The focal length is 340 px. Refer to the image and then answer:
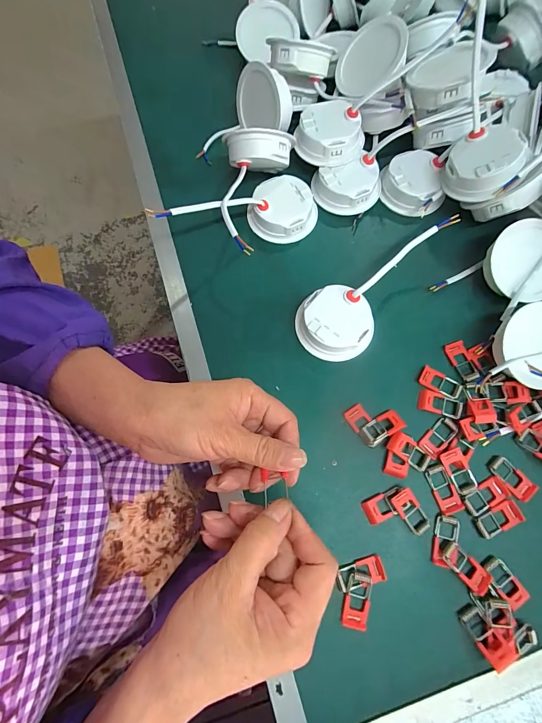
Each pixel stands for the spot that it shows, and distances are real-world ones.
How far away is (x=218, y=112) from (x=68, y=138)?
1256 millimetres

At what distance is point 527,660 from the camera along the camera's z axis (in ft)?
0.78

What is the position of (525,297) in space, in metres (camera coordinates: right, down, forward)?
(0.230, -0.058, 0.300)

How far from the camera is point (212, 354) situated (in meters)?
0.31

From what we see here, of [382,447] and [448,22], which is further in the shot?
[448,22]

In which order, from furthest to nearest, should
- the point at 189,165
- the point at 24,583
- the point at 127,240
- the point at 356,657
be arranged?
the point at 127,240 → the point at 189,165 → the point at 356,657 → the point at 24,583

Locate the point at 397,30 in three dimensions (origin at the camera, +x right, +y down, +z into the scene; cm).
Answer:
(11.6, -30.4, 30.9)

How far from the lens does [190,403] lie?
0.22 metres

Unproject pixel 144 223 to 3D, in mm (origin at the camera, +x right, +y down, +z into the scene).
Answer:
(-480, -522, 1287)

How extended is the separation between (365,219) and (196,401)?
0.863 ft

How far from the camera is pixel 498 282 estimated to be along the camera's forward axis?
30.2cm

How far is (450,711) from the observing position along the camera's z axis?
234mm

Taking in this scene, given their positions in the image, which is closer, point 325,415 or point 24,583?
point 24,583

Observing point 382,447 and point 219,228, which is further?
point 219,228

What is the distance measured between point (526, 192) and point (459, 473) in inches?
9.76

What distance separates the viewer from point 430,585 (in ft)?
0.85

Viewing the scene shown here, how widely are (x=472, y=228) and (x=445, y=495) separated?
26.5 cm

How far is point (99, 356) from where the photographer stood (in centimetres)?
24.0

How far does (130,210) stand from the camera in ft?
4.24

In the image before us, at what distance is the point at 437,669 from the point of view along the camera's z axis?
24.2 cm

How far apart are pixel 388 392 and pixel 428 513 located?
0.334 ft

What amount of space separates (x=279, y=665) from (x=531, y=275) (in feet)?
1.16

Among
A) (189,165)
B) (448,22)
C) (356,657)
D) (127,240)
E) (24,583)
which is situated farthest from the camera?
(127,240)
